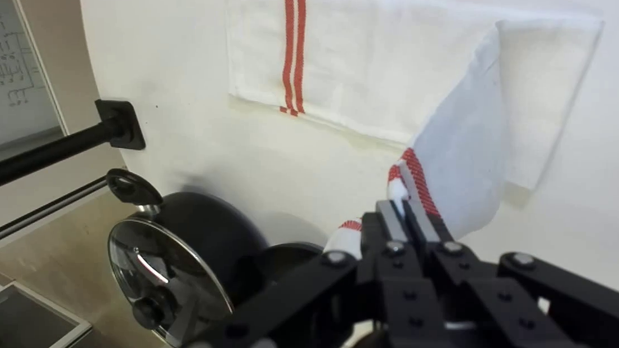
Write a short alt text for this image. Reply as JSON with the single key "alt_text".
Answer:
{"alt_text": "Robot gripper lifting a red-striped white towel on a white table beside a black pot"}
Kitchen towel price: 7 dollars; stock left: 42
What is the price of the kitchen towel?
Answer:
The kitchen towel costs 7 dollars.
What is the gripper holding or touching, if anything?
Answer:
A white cloth with red stripes
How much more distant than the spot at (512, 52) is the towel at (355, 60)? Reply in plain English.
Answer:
The depth gap between the spot at (512, 52) and the farther towel at (355, 60) is 2.8 in.
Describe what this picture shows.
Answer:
A black robot gripper pinches part of a white cloth with red stripes on a white surface, with a black pot with a glass lid nearby.
